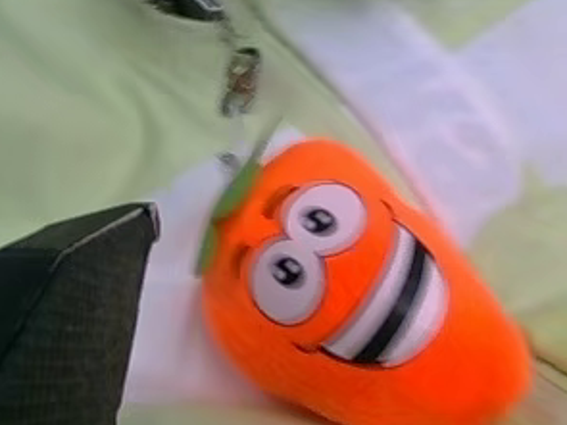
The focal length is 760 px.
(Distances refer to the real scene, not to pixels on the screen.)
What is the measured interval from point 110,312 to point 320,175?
10.4 cm

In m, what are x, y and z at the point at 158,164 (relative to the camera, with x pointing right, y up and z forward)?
(-0.043, 0.017, 0.272)

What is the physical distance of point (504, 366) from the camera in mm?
177

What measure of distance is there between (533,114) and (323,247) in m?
0.157

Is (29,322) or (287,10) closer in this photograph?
(29,322)

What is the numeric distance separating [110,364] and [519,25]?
30.0cm

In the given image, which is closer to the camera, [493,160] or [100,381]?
[100,381]

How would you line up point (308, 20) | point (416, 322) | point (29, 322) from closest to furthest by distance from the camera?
point (29, 322)
point (416, 322)
point (308, 20)

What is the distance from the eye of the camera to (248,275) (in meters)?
0.179

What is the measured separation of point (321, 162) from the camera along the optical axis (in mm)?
191

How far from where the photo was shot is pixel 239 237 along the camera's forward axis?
0.603 feet

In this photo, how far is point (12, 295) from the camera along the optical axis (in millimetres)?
72

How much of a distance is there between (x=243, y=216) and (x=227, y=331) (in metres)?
0.028

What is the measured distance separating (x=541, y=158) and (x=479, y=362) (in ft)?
0.413

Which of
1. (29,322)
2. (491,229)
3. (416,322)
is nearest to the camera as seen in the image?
(29,322)

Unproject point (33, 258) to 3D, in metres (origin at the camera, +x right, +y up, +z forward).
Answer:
(-0.024, -0.004, 0.077)

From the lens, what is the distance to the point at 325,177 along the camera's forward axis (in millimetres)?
186

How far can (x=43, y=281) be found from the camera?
73mm

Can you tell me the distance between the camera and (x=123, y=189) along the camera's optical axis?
10.38 inches

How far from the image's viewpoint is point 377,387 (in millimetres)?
173

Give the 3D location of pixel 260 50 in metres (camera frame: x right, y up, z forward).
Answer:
(-0.009, 0.067, 0.319)

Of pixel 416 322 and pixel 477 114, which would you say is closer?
pixel 416 322

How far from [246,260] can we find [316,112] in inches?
4.85
